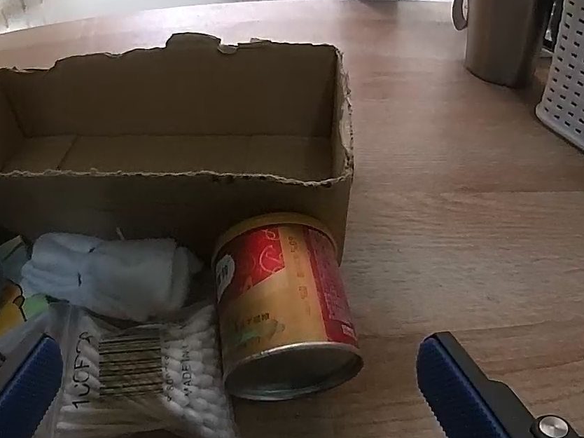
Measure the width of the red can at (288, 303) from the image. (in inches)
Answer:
2.0 in.
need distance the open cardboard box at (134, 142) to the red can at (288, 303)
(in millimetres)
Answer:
203 mm.
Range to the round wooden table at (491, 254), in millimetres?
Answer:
214 mm.
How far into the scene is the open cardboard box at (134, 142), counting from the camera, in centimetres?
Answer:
31.0 cm.
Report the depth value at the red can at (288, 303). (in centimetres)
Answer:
15.1 cm.
